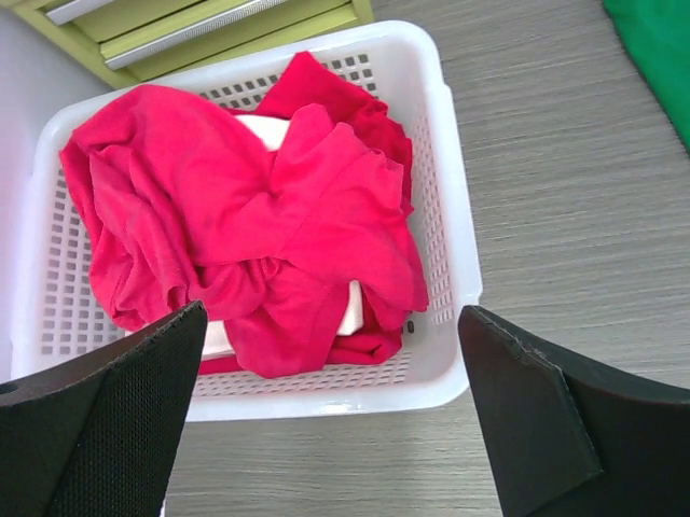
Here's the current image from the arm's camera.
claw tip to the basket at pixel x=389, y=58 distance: 23.5 centimeters
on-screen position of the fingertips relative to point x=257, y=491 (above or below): above
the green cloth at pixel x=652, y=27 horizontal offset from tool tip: 25.6 centimeters right
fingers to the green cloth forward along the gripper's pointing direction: 28.1 centimeters
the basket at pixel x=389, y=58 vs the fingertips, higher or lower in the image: higher
